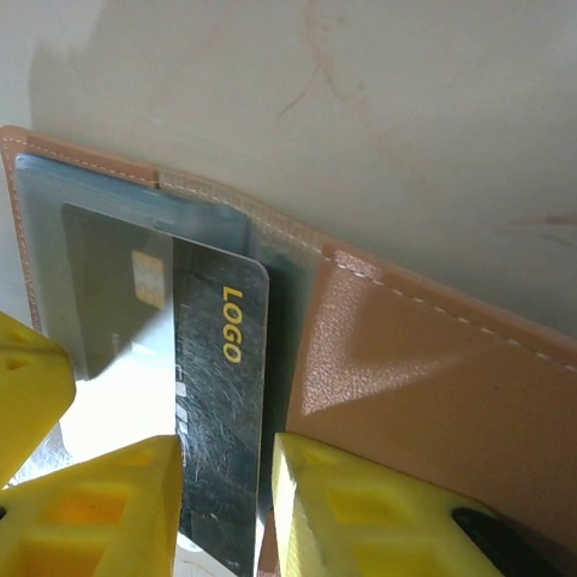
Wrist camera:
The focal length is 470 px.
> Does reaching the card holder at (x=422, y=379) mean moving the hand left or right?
I'd say right.
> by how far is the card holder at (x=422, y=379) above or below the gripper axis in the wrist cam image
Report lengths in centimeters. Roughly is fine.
3 cm up in the tool frame.
